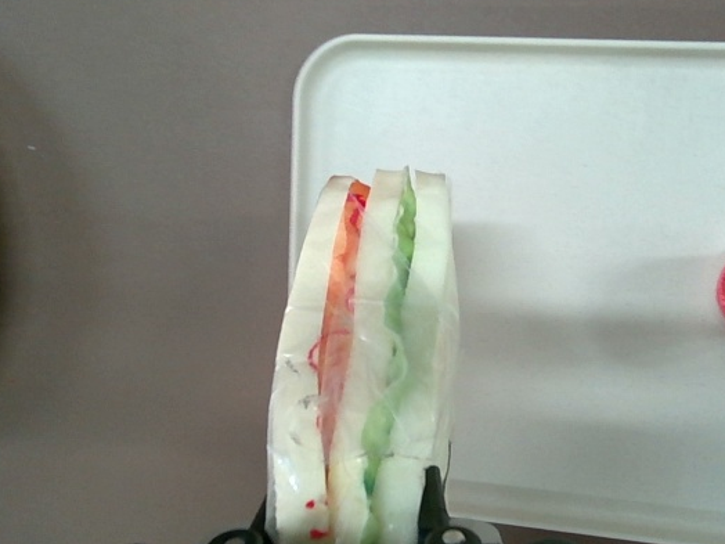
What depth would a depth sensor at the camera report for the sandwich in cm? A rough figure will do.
Looks like 14cm.
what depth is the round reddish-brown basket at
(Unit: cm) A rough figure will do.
No round reddish-brown basket in view, so I can't say.
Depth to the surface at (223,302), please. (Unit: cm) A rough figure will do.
Depth: 33cm.
